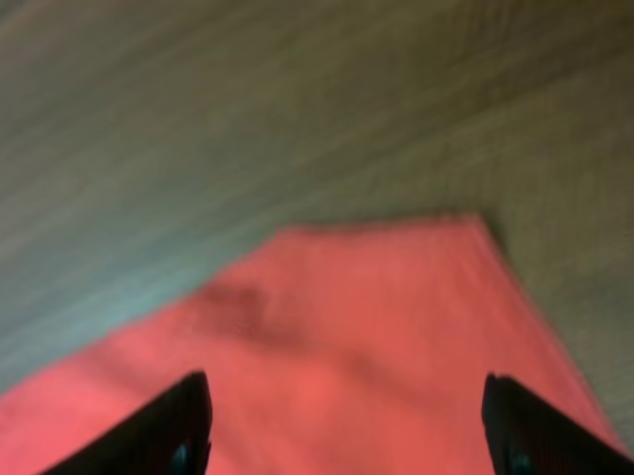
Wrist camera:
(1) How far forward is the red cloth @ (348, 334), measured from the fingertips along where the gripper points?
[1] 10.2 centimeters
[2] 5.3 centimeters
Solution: 1
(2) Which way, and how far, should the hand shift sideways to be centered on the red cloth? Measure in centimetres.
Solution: left 0.5 centimeters
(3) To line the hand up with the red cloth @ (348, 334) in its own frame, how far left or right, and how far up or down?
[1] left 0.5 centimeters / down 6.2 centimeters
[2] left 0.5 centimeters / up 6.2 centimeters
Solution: 1
